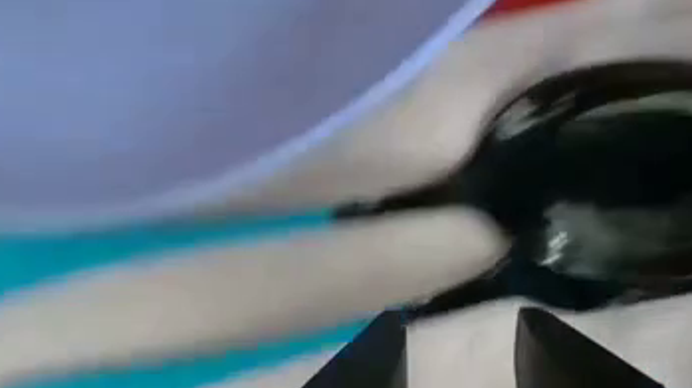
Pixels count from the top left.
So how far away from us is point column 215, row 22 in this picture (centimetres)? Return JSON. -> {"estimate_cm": 14.7}
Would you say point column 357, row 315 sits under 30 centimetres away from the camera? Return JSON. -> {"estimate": true}
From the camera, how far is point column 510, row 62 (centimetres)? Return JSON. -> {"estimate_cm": 12.8}
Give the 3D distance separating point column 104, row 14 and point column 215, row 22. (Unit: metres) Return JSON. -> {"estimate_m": 0.026}
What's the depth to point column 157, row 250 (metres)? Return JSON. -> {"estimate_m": 0.153}
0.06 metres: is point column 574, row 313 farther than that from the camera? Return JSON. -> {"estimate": true}
